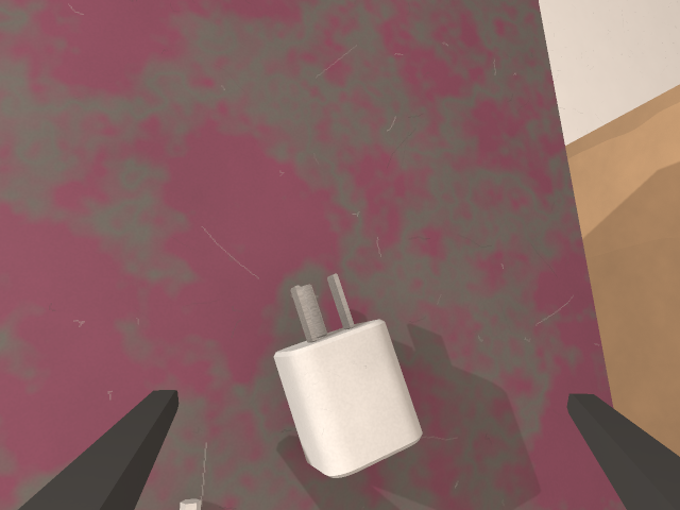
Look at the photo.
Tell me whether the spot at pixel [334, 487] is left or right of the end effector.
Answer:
Left.
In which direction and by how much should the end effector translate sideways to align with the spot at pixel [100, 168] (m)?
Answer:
Left: 0.087 m.
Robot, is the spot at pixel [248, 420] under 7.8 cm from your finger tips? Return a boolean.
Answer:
True
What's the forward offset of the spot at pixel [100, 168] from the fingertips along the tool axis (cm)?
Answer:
4.6 cm.
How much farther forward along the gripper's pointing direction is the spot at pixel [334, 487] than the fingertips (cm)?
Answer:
1.6 cm.
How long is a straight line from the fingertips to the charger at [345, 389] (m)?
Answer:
0.009 m.
